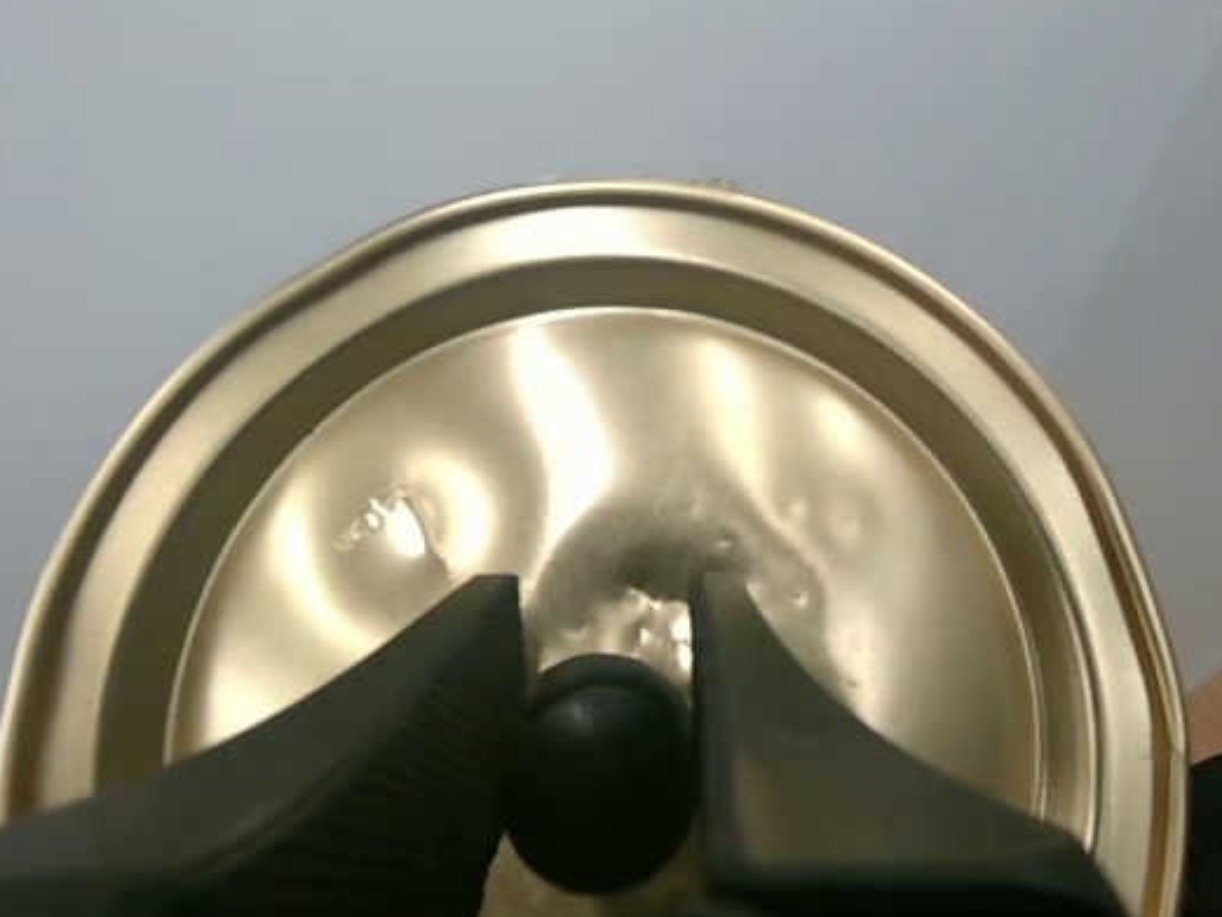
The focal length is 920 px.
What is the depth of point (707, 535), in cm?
14.6
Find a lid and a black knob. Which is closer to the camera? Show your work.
Lid: at (606, 390), depth ≈ 15.0 cm
Black knob: at (601, 784), depth ≈ 11.0 cm
Compare the depths: 11.0 < 15.0
Closer: black knob
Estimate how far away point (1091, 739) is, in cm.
13.4
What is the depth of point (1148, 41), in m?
0.467
